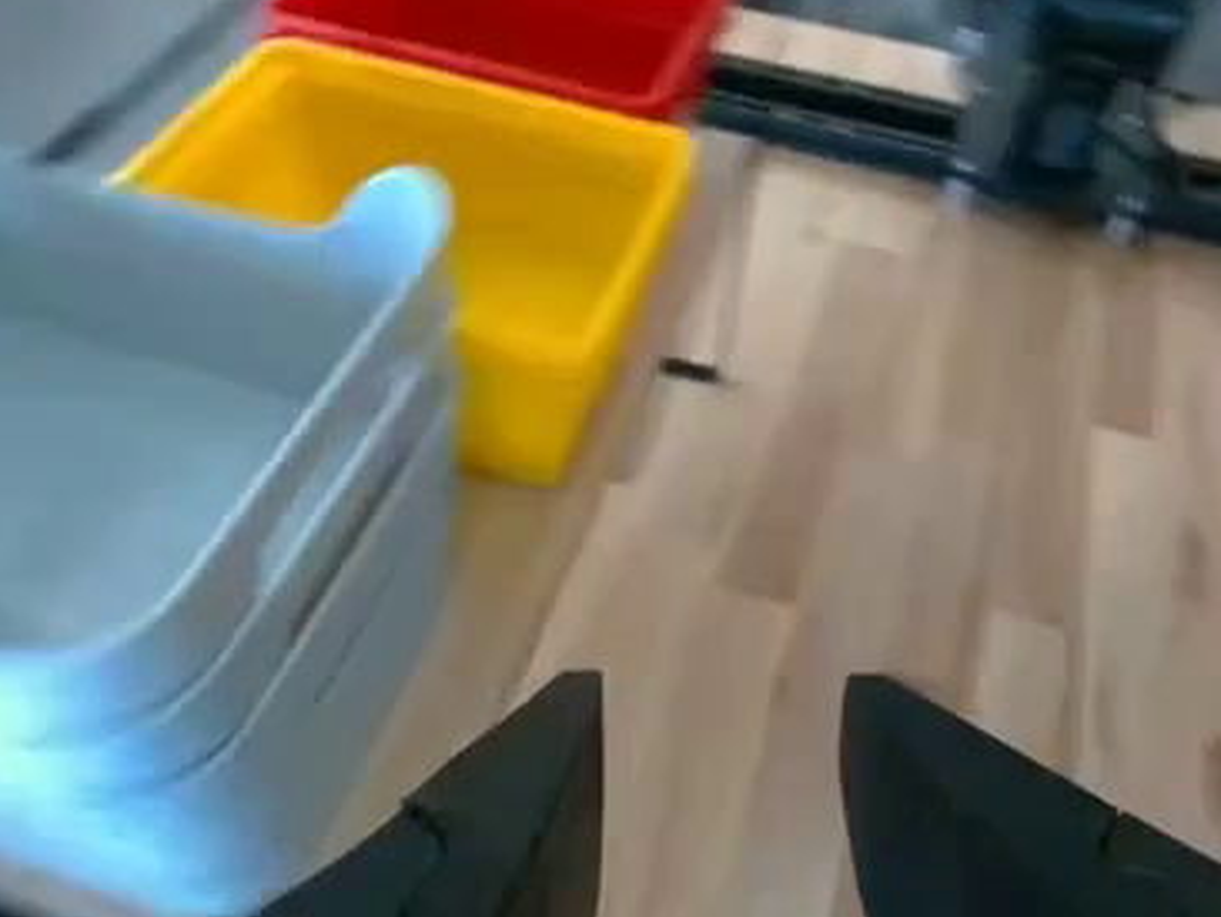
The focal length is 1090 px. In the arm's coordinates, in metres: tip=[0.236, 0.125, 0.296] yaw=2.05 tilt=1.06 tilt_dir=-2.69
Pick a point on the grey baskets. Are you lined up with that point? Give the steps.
Grey baskets: at (1, 597)
Spot straight below the gripper: below the picture
Gap right in the picture ≈ -0.182 m
Gap up in the picture ≈ 0.125 m
Picture right, in the arm's axes = (cos(yaw), sin(yaw)) = (cos(2.05), sin(2.05)) = (-0.461, 0.887)
Picture up, in the arm's axes = (-sin(yaw), cos(yaw)) = (-0.887, -0.461)
Move = gap right · picture right + gap up · picture up = -0.182 · (-0.461, 0.887) + 0.125 · (-0.887, -0.461) = (-0.027, -0.219) m
Target = tip + move = (0.236, 0.125) + (-0.027, -0.219) = (0.209, -0.094) m
Distance to move = √((-0.027)² + (-0.219)²) = 0.221 m
Lined up (within 0.02 m)? 0.221 ≥ 0.02, so no
